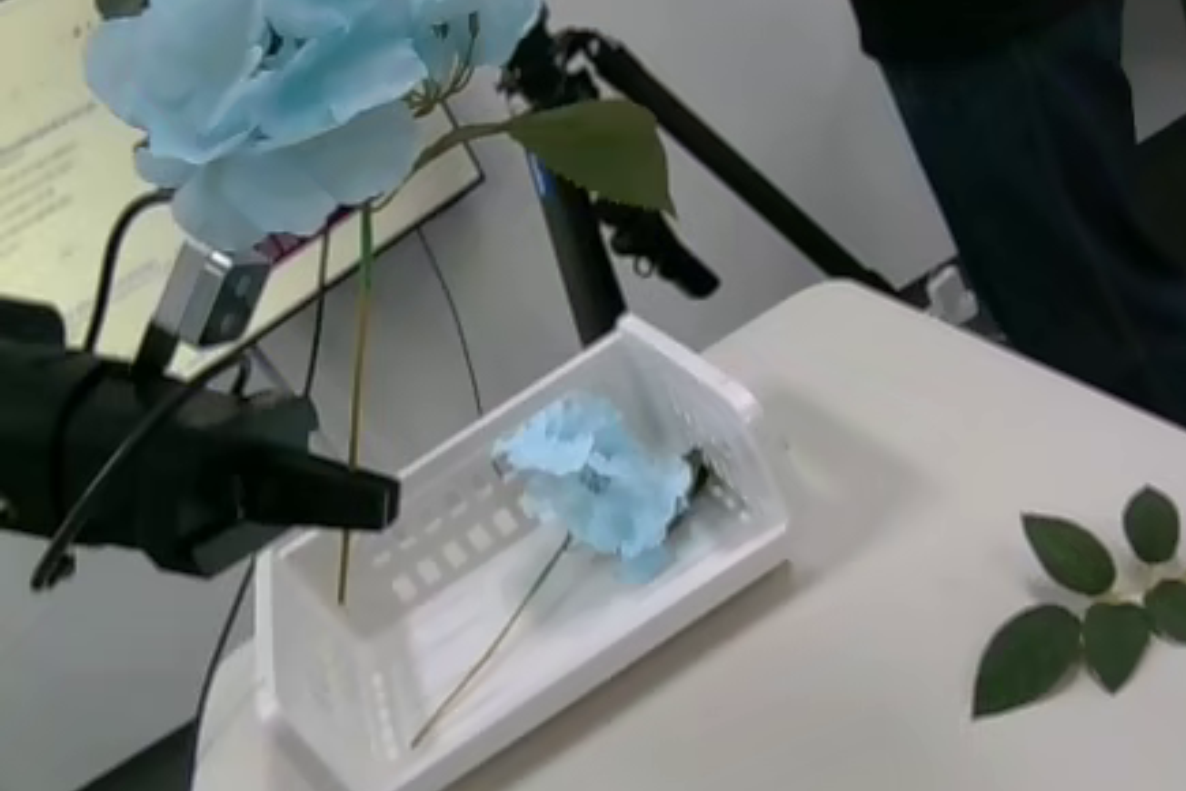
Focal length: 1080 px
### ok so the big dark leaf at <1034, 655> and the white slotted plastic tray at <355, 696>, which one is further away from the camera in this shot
the white slotted plastic tray

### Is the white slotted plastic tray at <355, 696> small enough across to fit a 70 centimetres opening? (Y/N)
Y

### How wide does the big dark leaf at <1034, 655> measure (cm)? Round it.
~4 centimetres

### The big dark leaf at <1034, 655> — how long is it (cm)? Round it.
~7 centimetres

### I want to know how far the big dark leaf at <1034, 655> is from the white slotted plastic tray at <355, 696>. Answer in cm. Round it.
~48 centimetres

